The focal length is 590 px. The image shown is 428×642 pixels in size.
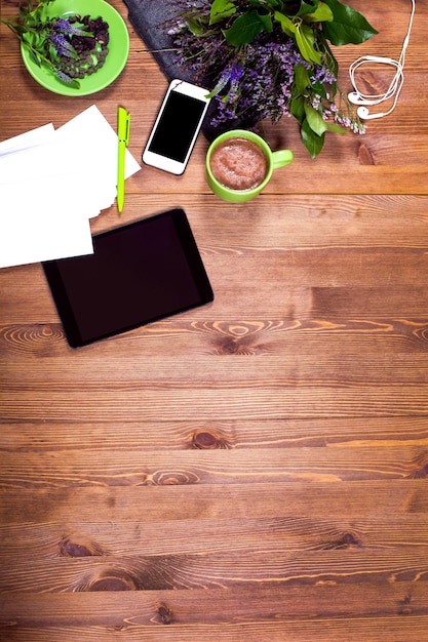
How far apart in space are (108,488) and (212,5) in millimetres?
810

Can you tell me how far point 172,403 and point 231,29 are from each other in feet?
2.03

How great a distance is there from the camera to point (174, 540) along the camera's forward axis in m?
1.07

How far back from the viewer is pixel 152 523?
3.50 ft

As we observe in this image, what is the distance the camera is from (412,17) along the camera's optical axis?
107 cm

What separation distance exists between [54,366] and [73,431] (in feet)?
0.40

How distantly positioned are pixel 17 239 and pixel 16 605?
65cm

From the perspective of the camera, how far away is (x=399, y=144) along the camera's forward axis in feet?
3.55

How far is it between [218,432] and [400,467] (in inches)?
13.6

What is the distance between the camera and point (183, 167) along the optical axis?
3.40 feet

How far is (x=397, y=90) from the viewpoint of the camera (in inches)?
42.4

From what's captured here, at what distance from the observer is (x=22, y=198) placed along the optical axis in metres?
1.02

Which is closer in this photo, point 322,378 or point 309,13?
point 309,13

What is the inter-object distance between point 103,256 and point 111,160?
0.56ft

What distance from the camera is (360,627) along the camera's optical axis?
1.10 meters

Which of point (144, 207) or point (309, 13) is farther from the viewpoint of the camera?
point (144, 207)

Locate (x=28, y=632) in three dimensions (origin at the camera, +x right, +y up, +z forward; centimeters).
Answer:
(-33, -56, 106)

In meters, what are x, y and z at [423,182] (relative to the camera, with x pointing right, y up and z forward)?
(0.39, 0.26, 1.09)

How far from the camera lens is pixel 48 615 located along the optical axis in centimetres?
106

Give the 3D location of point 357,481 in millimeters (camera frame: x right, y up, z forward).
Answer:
(265, -296, 1089)
